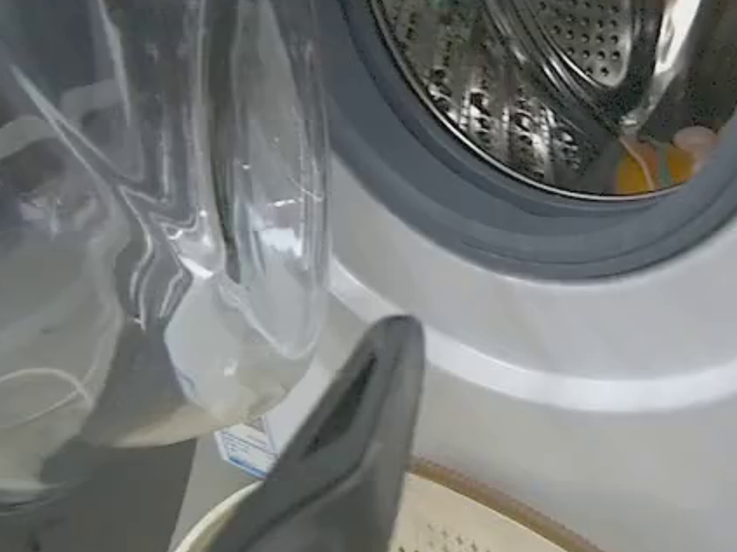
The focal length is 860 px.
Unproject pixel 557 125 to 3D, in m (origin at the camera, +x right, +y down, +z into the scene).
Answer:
(0.187, -0.151, 0.839)

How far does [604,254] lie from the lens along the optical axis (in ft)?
1.510

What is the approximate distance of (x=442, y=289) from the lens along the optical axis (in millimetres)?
557

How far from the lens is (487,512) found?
58.1 centimetres

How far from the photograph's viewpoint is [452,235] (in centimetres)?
53.2

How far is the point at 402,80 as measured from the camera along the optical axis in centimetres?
58.7

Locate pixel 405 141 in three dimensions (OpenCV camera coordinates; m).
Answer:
(0.025, -0.087, 0.565)

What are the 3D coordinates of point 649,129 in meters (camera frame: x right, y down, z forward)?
(0.278, -0.149, 0.823)

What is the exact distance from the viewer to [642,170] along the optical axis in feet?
2.110

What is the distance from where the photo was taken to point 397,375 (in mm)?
102

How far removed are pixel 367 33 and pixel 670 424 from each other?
32.0cm

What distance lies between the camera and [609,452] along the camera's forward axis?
0.503 meters

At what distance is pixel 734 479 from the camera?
45.1cm
